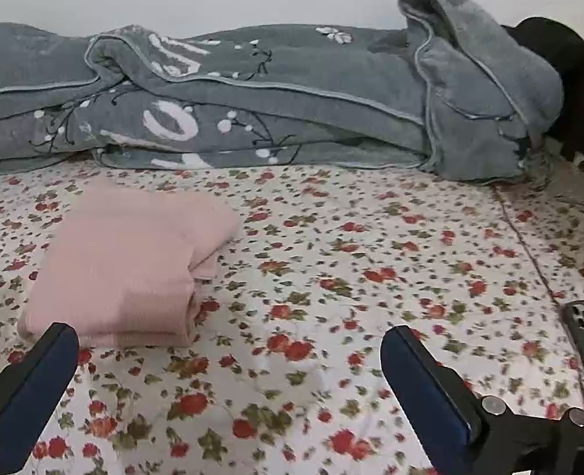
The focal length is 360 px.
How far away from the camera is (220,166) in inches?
23.31

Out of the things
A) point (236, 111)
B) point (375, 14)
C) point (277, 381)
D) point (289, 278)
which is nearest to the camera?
point (277, 381)

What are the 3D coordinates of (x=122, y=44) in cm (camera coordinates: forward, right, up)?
(52.9, -29.5, 35.3)

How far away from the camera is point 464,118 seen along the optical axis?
0.554 m

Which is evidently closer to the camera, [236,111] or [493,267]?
[493,267]

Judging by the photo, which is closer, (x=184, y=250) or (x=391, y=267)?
(x=184, y=250)

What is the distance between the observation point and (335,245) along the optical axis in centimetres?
44.3

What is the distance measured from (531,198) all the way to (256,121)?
1.760 feet

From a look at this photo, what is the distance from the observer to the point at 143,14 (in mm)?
717

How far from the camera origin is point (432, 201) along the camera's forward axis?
551 mm

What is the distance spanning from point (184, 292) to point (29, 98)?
53.8cm

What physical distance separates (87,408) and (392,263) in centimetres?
35.2

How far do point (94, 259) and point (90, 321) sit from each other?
0.075m

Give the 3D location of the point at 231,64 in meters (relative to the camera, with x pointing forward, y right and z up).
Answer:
(0.607, -0.104, 0.323)

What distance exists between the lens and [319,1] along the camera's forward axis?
74.6cm

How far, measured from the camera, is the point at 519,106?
52.7 centimetres

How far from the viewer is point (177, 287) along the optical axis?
284 mm

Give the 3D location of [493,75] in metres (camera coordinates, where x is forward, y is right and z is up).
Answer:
(0.525, 0.376, 0.278)

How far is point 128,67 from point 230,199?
0.318 m

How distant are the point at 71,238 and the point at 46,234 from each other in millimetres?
141

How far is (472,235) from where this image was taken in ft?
1.561

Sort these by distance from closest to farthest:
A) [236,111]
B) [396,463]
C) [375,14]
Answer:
1. [396,463]
2. [236,111]
3. [375,14]

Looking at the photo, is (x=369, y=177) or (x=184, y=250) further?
(x=369, y=177)
